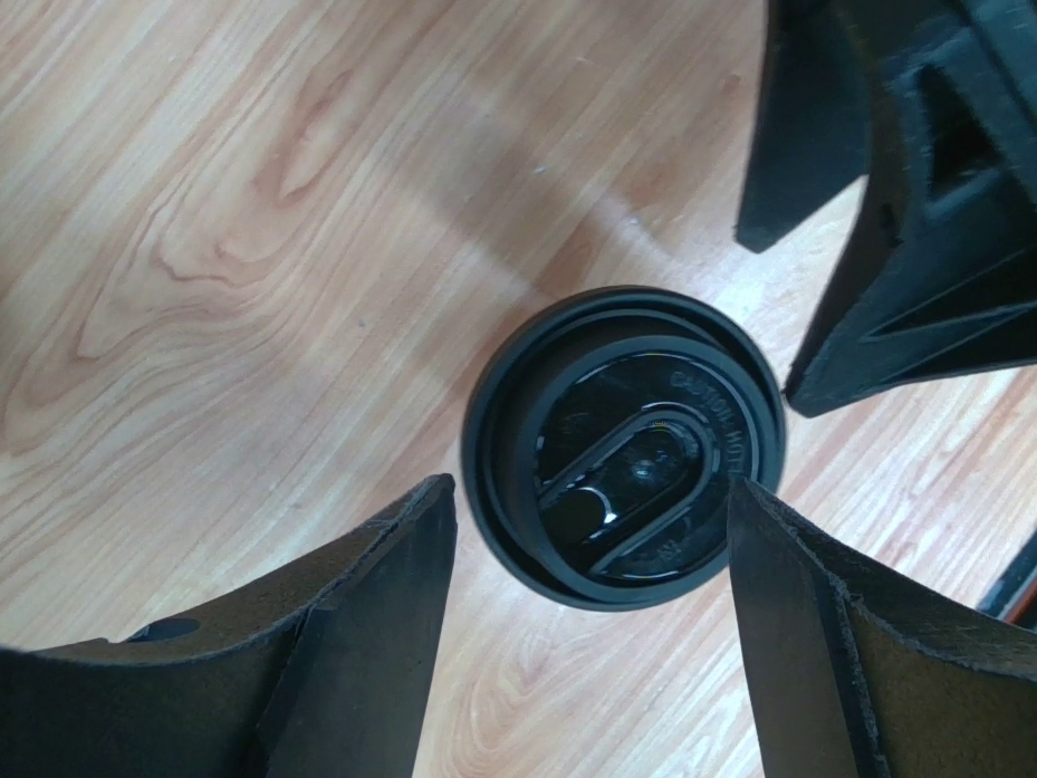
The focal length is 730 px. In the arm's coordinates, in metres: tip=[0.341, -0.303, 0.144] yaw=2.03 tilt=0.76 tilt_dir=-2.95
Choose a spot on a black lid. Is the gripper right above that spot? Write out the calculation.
Black lid: pixel (625, 403)
Where the gripper would land: (565, 472)
Offset right in the picture ≈ 0.015 m
Offset up in the picture ≈ 0.016 m
Picture right, in the arm's axes = (cos(yaw), sin(yaw)) = (cos(2.03), sin(2.03)) = (-0.443, 0.896)
Picture up, in the arm's axes = (-sin(yaw), cos(yaw)) = (-0.896, -0.443)
Move = offset right * picture right + offset up * picture up = 0.015 * (-0.443, 0.896) + 0.016 * (-0.896, -0.443) = (-0.021, 0.006) m
Goal = tip + move = (0.341, -0.303) + (-0.021, 0.006) = (0.320, -0.297) m
Length of the move = sqrt((-0.021)^2 + 0.006^2) = 0.022 m
Lined up (within 0.02 m)? 0.022 >= 0.02, so no
